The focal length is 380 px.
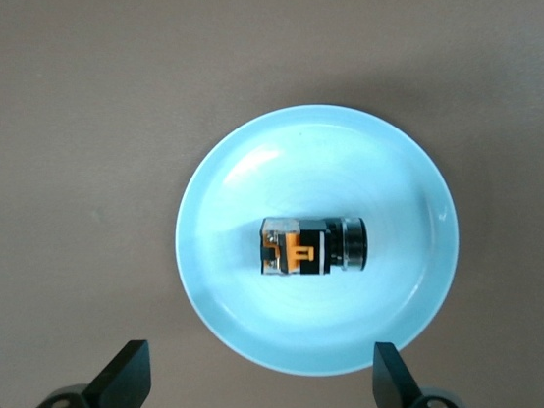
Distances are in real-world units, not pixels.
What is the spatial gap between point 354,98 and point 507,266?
0.158 metres

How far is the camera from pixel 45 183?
27.6 centimetres

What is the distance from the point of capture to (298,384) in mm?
288

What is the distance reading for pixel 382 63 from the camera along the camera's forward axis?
9.54 inches

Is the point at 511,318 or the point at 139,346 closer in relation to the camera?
the point at 139,346

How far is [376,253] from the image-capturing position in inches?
10.24

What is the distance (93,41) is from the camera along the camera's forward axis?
0.256 metres

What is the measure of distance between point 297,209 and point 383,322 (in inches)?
4.04

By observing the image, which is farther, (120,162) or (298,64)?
(120,162)

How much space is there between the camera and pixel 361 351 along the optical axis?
0.268m

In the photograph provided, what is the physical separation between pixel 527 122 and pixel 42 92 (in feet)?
1.058

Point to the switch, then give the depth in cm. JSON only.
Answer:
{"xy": [310, 246], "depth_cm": 23.0}

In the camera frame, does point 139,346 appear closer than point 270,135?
Yes

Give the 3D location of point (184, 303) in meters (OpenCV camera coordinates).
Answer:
(-0.066, 0.075, 0.284)

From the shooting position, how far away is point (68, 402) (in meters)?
0.105

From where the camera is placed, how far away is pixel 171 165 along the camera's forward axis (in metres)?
0.266

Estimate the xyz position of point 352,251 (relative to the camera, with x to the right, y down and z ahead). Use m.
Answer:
(0.049, 0.029, 0.231)

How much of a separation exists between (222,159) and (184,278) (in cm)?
8.5
